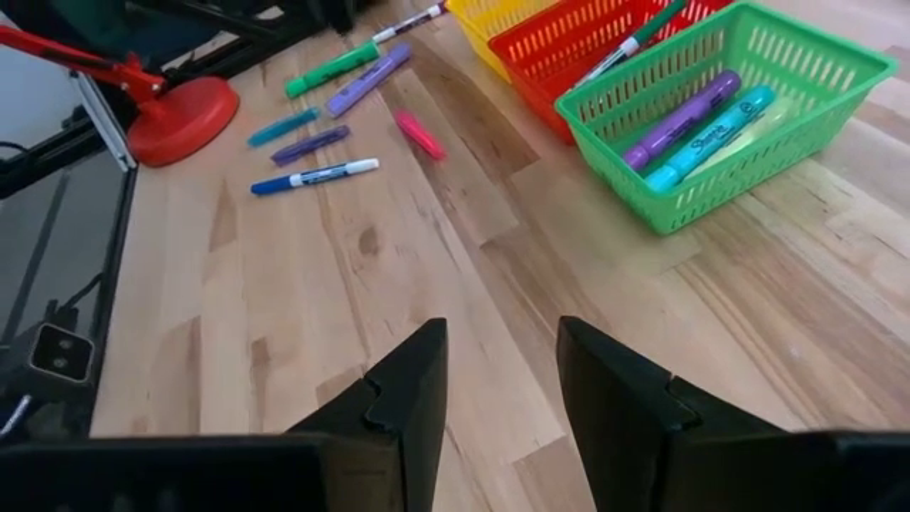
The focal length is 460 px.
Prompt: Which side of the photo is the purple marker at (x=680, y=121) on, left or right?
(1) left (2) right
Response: 2

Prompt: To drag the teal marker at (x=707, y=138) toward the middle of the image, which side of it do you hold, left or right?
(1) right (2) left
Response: 2

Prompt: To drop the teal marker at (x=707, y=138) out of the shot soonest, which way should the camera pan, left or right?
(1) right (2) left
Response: 2

